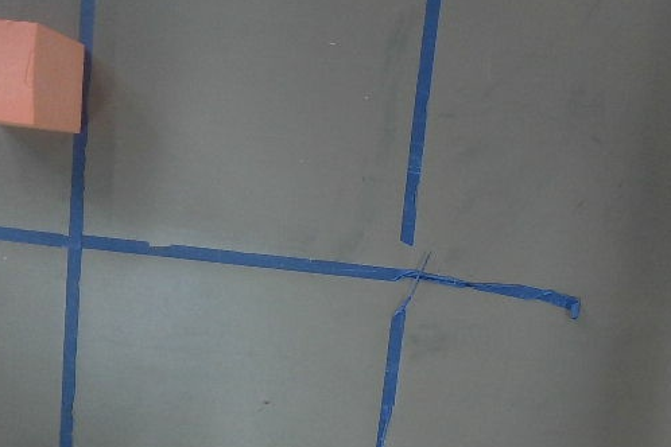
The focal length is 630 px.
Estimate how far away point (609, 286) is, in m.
0.470
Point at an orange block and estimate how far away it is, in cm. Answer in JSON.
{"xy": [22, 67], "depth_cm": 39.1}
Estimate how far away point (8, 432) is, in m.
0.485
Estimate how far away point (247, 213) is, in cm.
46.2
